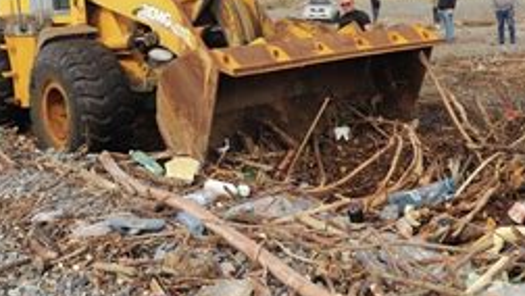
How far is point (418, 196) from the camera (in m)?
4.762
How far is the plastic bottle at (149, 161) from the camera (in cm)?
545.7
